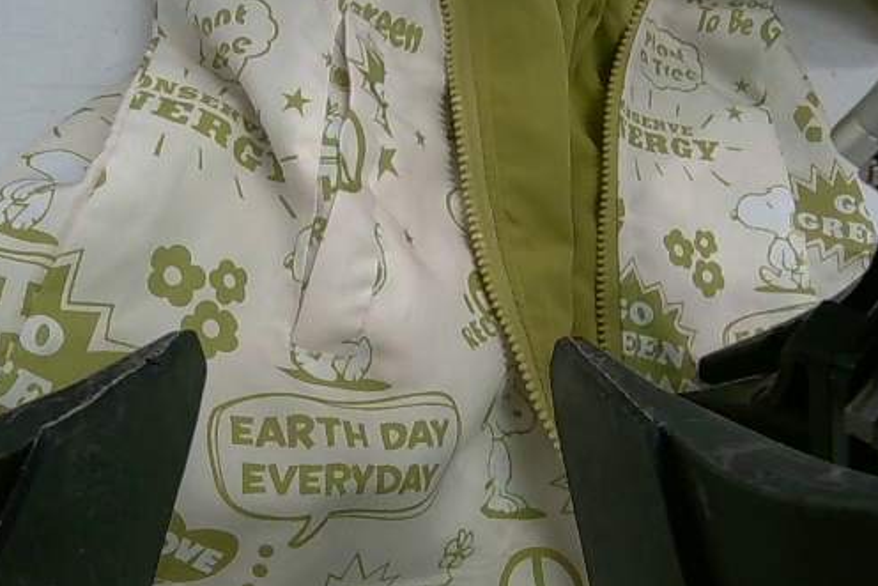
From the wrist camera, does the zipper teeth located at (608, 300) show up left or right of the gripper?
That's right.
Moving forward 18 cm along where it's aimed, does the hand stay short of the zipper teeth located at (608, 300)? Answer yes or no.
No.
